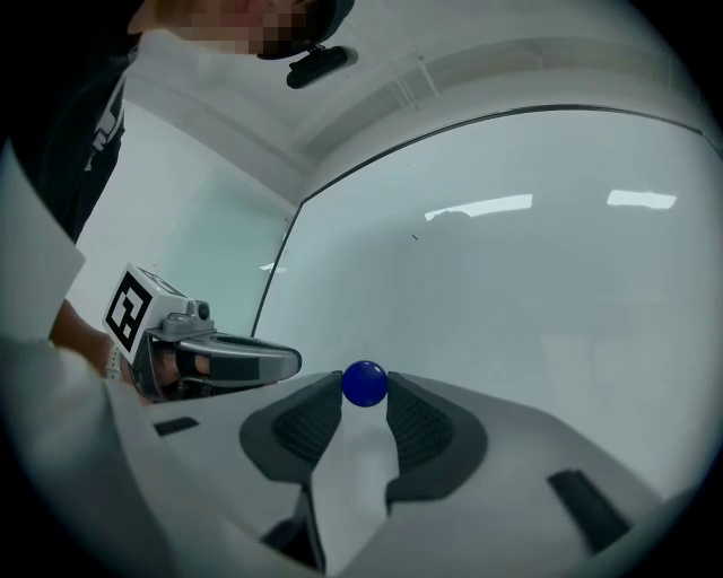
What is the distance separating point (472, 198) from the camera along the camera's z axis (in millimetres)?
168

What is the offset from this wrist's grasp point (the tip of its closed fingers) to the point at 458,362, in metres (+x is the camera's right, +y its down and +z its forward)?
(0.088, 0.011, 0.021)

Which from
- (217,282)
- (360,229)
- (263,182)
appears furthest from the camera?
(263,182)

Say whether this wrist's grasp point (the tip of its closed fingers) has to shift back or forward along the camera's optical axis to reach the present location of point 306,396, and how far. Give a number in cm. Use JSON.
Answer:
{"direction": "back", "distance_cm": 3.9}

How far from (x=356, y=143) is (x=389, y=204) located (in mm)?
1889

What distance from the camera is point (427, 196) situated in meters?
0.211

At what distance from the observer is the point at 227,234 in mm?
1161

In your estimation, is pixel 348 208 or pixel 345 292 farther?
pixel 348 208

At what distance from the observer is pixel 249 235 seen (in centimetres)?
130.2

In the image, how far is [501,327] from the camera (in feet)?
0.380

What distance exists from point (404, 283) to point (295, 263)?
29.2 cm

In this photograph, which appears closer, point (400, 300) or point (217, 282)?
point (400, 300)

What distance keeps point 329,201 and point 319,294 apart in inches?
10.21

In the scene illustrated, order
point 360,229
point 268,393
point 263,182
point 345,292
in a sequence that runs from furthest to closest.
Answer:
point 263,182 → point 360,229 → point 345,292 → point 268,393

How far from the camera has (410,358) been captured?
0.154 meters

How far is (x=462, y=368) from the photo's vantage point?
12.3cm

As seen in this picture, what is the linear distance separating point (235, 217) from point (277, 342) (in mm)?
1467

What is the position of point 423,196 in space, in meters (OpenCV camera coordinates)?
(0.085, -0.128, 0.215)

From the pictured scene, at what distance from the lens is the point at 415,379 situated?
0.275 feet

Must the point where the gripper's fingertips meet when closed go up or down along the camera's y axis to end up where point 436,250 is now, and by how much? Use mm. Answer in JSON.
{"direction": "up", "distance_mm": 95}

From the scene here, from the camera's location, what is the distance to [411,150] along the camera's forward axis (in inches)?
10.75

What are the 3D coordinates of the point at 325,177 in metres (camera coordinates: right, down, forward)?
(-0.381, -1.146, 1.565)

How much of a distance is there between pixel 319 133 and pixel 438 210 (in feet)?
7.786

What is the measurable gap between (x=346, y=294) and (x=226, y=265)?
1.427 metres

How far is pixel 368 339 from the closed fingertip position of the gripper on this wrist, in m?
0.086

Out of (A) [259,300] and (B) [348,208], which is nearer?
(B) [348,208]

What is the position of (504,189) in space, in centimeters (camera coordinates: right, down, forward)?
(16.2, -11.4, 14.5)
